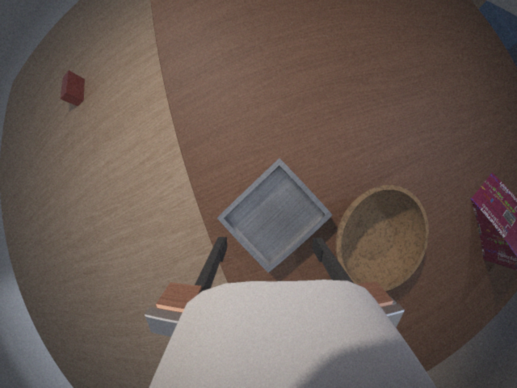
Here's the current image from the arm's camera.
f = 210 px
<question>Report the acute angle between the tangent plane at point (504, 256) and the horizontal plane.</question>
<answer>90°.</answer>
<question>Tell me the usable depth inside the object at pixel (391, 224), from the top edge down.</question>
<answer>0.033 meters.</answer>
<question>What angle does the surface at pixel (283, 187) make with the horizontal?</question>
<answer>0°.</answer>
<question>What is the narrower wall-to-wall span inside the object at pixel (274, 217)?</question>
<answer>0.071 meters.</answer>
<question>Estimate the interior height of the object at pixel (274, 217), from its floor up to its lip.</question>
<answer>0.013 meters.</answer>
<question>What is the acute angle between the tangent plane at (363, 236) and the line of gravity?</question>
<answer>90°.</answer>
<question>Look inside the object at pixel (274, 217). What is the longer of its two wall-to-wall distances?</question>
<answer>0.081 meters.</answer>
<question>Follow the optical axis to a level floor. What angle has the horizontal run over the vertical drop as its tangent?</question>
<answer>6°.</answer>
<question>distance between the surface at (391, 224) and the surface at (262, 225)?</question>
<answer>0.154 meters.</answer>
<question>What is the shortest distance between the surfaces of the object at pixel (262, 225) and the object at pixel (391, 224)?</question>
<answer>0.011 meters.</answer>
